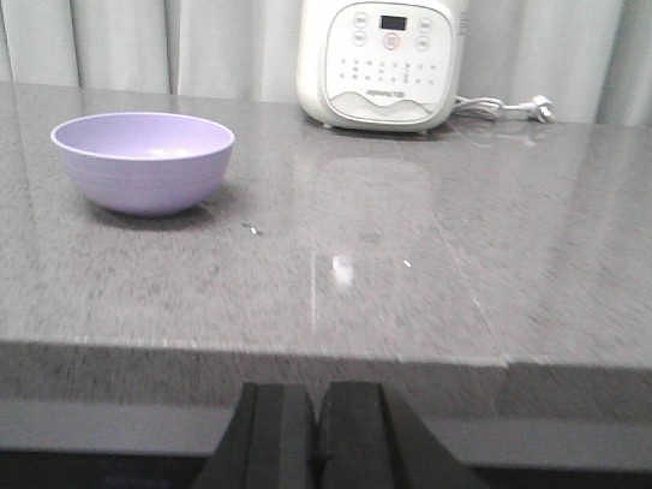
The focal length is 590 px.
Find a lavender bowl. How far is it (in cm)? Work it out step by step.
Location: (139, 164)
Endpoints: (63, 164), (227, 164)
Span in pixels = 227 − 63 = 164 px
Actual span ≈ 11.6 cm
Distance = focal length × actual span ÷ span in pixels = 590 × 11.6 ÷ 164 = 41.7 cm
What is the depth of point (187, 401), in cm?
32.9
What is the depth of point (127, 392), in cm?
32.4
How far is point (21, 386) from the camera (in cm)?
32.1
